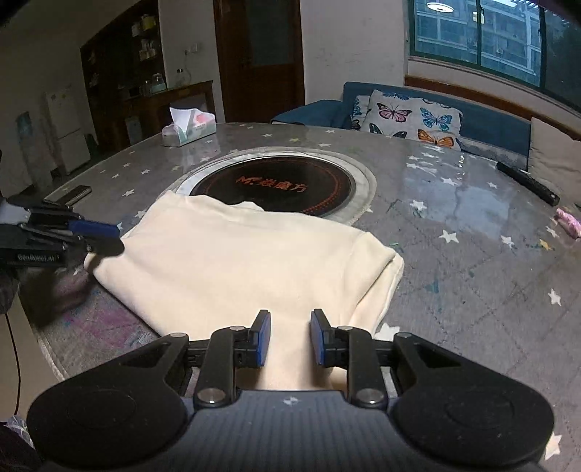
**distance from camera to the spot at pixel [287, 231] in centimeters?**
23.8cm

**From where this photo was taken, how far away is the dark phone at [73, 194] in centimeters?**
42.1cm

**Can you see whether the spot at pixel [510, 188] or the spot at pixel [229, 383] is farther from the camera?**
the spot at pixel [510, 188]

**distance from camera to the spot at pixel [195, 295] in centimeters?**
17.4cm

